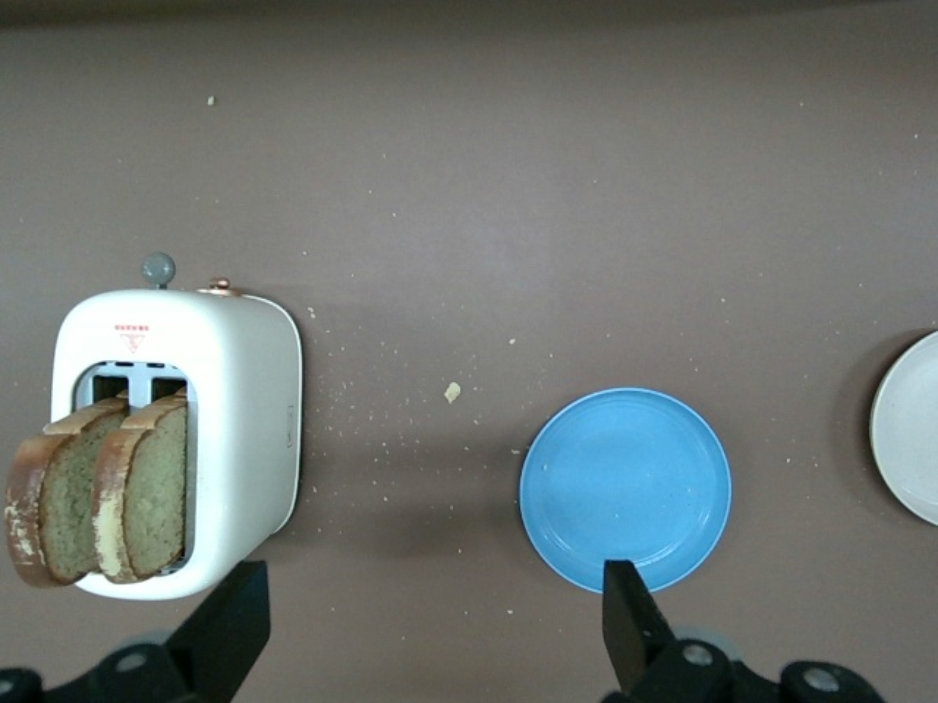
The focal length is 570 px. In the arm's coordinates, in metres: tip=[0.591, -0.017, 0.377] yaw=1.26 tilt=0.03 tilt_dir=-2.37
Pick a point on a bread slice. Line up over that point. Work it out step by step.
Bread slice: at (50, 538)
Where the gripper would land: (474, 393)
Error right in the picture ≈ -0.244 m
Error up in the picture ≈ -0.052 m
Picture right, in the arm's axes = (cos(yaw), sin(yaw)) = (cos(1.26), sin(1.26)) = (0.306, 0.952)
Picture up, in the arm's axes = (-sin(yaw), cos(yaw)) = (-0.952, 0.306)
Move = error right × picture right + error up × picture up = -0.244 × (0.306, 0.952) + (-0.052) × (-0.952, 0.306) = (-0.025, -0.248) m
Target = tip + move = (0.591, -0.017) + (-0.025, -0.248) = (0.566, -0.265) m
Distance to move = √((-0.025)² + (-0.248)²) = 0.249 m
Lined up before the move (within 0.02 m)? 0.249 ≥ 0.02, so no
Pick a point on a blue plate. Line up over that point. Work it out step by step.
Blue plate: at (626, 469)
Where the gripper would land: (474, 393)
Error right in the picture ≈ 0.145 m
Error up in the picture ≈ -0.075 m
Picture right, in the arm's axes = (cos(yaw), sin(yaw)) = (cos(1.26), sin(1.26)) = (0.306, 0.952)
Picture up, in the arm's axes = (-sin(yaw), cos(yaw)) = (-0.952, 0.306)
Move = error right × picture right + error up × picture up = 0.145 × (0.306, 0.952) + (-0.075) × (-0.952, 0.306) = (0.116, 0.115) m
Target = tip + move = (0.591, -0.017) + (0.116, 0.115) = (0.707, 0.098) m
Distance to move = √(0.116² + 0.115²) = 0.163 m
Lined up before the move (within 0.02 m)? 0.163 ≥ 0.02, so no
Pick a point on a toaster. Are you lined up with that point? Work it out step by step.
Toaster: at (216, 340)
Where the gripper would land: (474, 393)
Error right in the picture ≈ -0.173 m
Error up in the picture ≈ 0.060 m
Picture right, in the arm's axes = (cos(yaw), sin(yaw)) = (cos(1.26), sin(1.26)) = (0.306, 0.952)
Picture up, in the arm's axes = (-sin(yaw), cos(yaw)) = (-0.952, 0.306)
Move = error right × picture right + error up × picture up = -0.173 × (0.306, 0.952) + 0.060 × (-0.952, 0.306) = (-0.110, -0.146) m
Target = tip + move = (0.591, -0.017) + (-0.110, -0.146) = (0.481, -0.163) m
Distance to move = √((-0.110)² + (-0.146)²) = 0.183 m
Lined up (within 0.02 m)? 0.183 ≥ 0.02, so no
